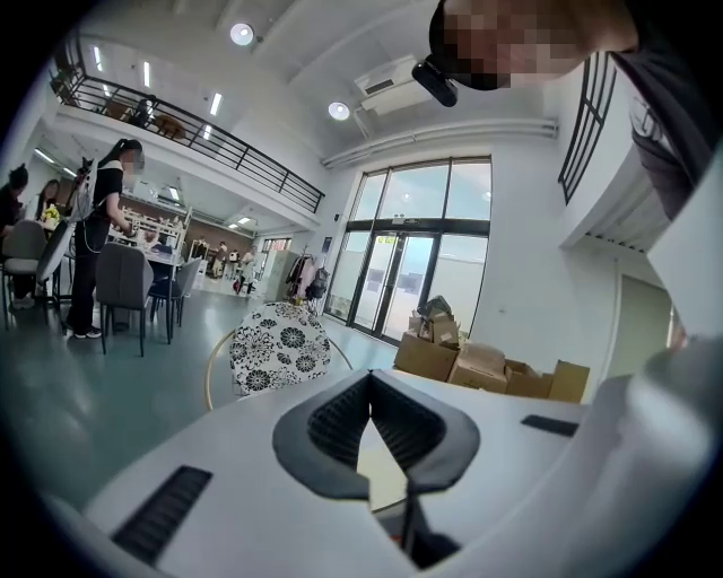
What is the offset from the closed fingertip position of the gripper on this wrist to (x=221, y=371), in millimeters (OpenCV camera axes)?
(-1290, 717, 1081)

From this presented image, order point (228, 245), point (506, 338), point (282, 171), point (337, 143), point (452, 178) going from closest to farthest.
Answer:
point (506, 338)
point (452, 178)
point (282, 171)
point (337, 143)
point (228, 245)

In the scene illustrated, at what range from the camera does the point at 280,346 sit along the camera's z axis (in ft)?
1.956

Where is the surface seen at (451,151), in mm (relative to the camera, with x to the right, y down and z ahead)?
(1957, -3030, 2960)

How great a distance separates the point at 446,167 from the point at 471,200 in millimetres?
1126

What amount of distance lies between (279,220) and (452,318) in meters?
5.378

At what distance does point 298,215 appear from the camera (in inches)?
174.78

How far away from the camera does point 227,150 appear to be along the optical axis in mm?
2691

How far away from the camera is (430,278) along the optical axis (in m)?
3.136

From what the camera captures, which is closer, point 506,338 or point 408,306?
point 506,338

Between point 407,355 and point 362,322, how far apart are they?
1.691 meters

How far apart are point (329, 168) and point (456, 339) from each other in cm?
601.5

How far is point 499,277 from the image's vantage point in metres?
2.226

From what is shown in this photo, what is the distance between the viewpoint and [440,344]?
2.131 meters

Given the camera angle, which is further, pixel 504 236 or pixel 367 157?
pixel 367 157

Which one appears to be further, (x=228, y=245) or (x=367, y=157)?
(x=228, y=245)

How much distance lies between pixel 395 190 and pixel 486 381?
428.7 cm

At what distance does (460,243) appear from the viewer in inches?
115.34

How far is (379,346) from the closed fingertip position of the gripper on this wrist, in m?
3.277

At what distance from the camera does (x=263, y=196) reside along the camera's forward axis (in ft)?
11.693

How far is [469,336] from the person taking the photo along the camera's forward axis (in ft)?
7.899

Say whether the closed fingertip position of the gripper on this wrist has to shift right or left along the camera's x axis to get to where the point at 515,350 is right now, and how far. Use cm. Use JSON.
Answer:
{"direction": "right", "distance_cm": 222.8}

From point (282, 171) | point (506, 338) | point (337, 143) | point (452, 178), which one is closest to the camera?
point (506, 338)

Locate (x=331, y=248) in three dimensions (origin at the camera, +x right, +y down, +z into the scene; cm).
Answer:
(-84.0, -101.6, 439.3)

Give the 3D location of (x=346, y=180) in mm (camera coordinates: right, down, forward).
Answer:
(-512, -3205, 4583)

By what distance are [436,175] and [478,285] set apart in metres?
2.676

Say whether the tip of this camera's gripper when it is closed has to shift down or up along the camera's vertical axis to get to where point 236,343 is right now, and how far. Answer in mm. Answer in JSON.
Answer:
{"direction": "down", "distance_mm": 128}
